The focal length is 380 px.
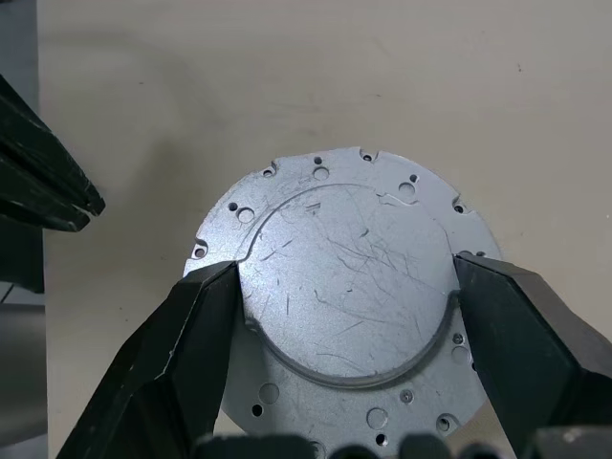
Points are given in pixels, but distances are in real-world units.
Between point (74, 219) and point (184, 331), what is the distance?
0.05 meters

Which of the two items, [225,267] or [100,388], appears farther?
[225,267]

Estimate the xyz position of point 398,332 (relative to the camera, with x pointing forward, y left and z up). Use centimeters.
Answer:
(8.8, -2.3, -2.4)

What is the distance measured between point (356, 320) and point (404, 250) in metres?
0.02

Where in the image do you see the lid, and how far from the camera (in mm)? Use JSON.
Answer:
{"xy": [349, 288], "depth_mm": 93}

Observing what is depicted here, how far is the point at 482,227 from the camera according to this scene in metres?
0.10

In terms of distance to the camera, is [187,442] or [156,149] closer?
[187,442]

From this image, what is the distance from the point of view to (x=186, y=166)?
0.478 feet

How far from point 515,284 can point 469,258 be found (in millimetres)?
19

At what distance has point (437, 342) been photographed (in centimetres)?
9.1

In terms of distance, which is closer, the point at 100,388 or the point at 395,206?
the point at 100,388

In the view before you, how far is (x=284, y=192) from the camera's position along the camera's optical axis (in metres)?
0.11

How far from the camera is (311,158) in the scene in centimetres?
11.1

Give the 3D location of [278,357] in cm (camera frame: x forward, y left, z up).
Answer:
(9.1, 0.5, -3.1)

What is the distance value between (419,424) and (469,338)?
2.3 cm

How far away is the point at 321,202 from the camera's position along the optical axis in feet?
0.34

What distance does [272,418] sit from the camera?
86 millimetres

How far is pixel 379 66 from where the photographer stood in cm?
16.0
